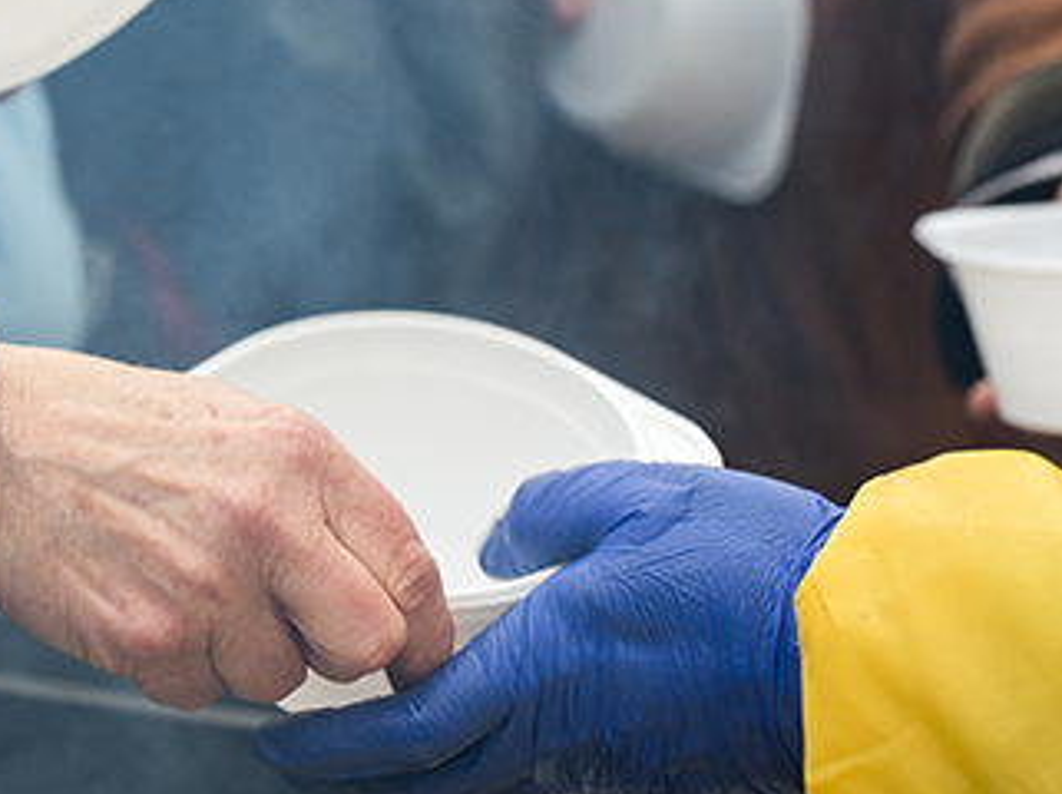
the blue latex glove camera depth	61.4 cm
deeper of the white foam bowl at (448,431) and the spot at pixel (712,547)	the white foam bowl at (448,431)
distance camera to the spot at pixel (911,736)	54.2 cm
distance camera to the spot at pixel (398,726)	62.3 cm
